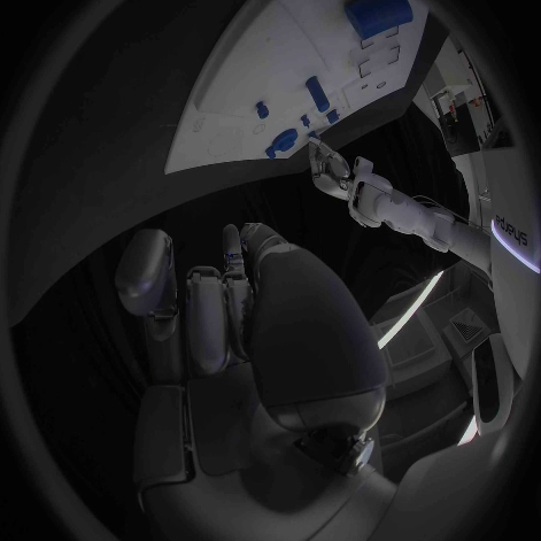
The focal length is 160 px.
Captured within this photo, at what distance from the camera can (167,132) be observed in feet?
0.421

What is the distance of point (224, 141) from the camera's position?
0.207 meters

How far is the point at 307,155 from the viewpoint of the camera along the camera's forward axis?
0.533 meters

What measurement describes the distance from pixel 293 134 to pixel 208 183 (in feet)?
0.709

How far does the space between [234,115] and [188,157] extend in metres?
0.094

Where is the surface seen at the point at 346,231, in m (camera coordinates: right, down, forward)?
(0.507, -0.208, 0.943)

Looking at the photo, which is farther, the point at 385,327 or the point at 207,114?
the point at 385,327

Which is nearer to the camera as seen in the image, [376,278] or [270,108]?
[270,108]

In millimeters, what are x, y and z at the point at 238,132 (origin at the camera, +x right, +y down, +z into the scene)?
(-50, -176, 204)

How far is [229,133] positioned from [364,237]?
1.047 m

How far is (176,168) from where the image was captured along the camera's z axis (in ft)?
0.628

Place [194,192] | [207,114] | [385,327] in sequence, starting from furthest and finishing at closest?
[385,327], [194,192], [207,114]

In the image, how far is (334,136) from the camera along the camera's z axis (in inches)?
17.22

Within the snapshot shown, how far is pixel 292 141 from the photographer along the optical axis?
0.299 meters

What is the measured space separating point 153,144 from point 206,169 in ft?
0.481

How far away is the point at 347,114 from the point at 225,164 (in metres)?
0.322

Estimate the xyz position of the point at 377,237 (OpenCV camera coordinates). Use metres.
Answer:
(0.777, -0.192, 0.953)

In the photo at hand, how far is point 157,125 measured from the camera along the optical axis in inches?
4.35

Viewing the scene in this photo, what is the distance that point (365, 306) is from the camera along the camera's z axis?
3.729 feet

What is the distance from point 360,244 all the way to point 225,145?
1.022 m

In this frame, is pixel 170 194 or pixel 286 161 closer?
pixel 170 194

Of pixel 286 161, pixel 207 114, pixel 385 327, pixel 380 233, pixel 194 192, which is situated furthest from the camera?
pixel 385 327

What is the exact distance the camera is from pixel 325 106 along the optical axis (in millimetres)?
141
